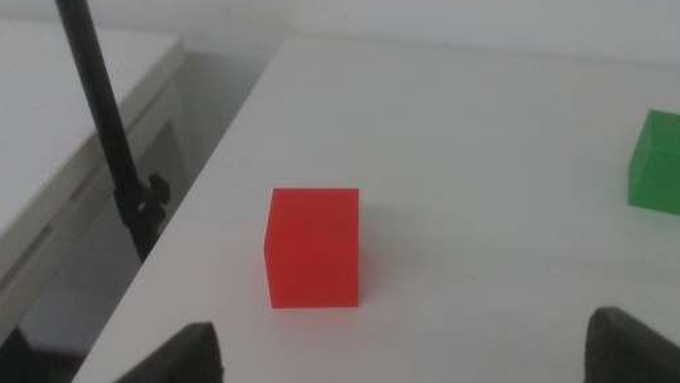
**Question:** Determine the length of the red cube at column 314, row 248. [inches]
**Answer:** 2.7

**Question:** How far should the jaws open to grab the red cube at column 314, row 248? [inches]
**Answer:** 2.0

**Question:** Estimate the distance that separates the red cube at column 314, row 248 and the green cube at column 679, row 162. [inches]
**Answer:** 9.9

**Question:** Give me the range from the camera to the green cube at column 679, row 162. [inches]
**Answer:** 15.8

